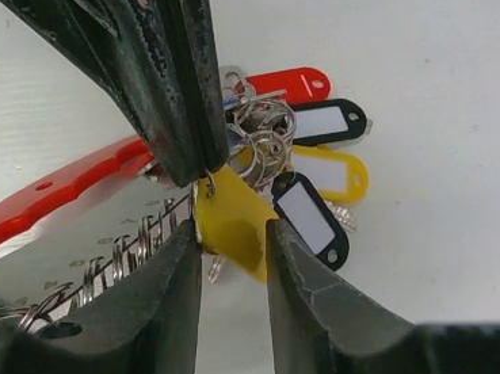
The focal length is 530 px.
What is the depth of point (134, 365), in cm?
5.9
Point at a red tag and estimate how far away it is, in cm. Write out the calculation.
Location: (305, 84)
Endpoints: (256, 91), (330, 81)
Size in pixels = √((330 - 256)² + (91 - 81)²) = 75 px
Real size ≈ 3.8 cm
Distance = focal length × real size / size in pixels = 530 × 3.8 / 75 = 26.9 cm
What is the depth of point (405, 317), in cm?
22.4
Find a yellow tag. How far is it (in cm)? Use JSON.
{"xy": [233, 214], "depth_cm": 13.3}
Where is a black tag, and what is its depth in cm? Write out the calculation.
Location: (300, 203)
Endpoints: (279, 176), (341, 265)
Size in pixels = √((341 - 279)² + (265 - 176)²) = 108 px
Real size ≈ 4.7 cm
Distance = focal length × real size / size in pixels = 530 × 4.7 / 108 = 23.1 cm
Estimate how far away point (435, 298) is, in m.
0.229
